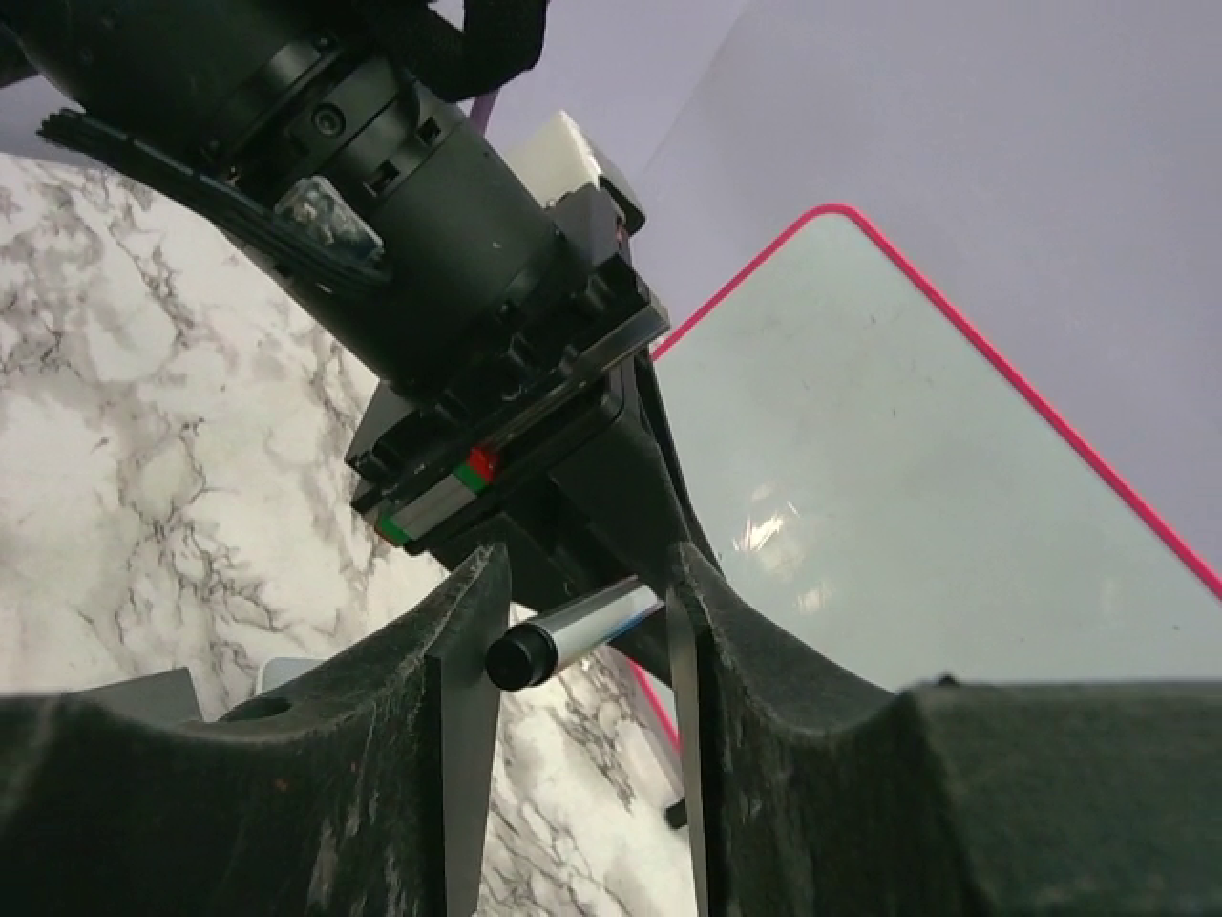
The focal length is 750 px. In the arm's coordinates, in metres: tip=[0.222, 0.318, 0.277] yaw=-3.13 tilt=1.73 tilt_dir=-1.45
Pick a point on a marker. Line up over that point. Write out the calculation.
Marker: at (545, 644)
Going straight down, the gripper lands at: (571, 580)
Error right in the image ≈ -0.009 m
Error up in the image ≈ -0.027 m
Image right, in the arm's axes = (cos(yaw), sin(yaw)) = (cos(-3.13), sin(-3.13)) = (-1.000, -0.012)
Image up, in the arm's axes = (-sin(yaw), cos(yaw)) = (0.012, -1.000)
Move = error right × image right + error up × image up = -0.009 × (-1.000, -0.012) + (-0.027) × (0.012, -1.000) = (0.009, 0.027) m
New position = tip + move = (0.222, 0.318) + (0.009, 0.027) = (0.231, 0.345) m
Length of the move = √(0.009² + 0.027²) = 0.028 m
Lined up to begin with (within 0.02 m)? 0.028 ≥ 0.02, so no
